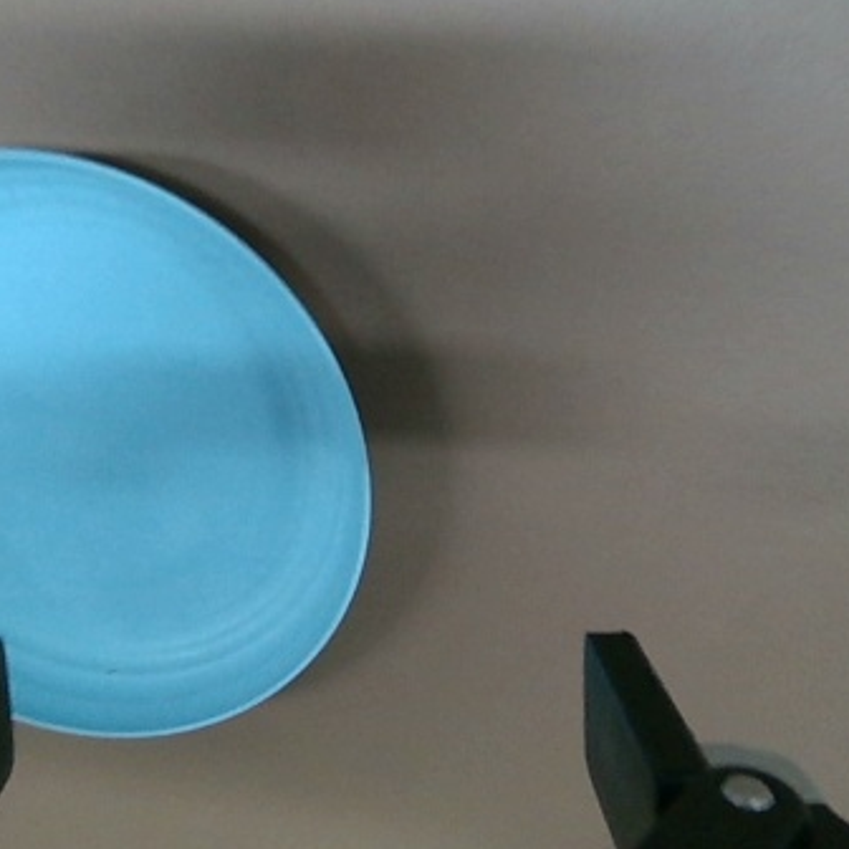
**Question:** I need the approach-axis distance from the fingertips to the blue plate at column 59, row 425. I need it in centimeters. Roughly is fine.
**Answer:** 16 cm

**Question:** How far sideways must you move the gripper to be aligned with the blue plate at column 59, row 425 in centimeters? Roughly is fine.
**Answer:** left 9 cm

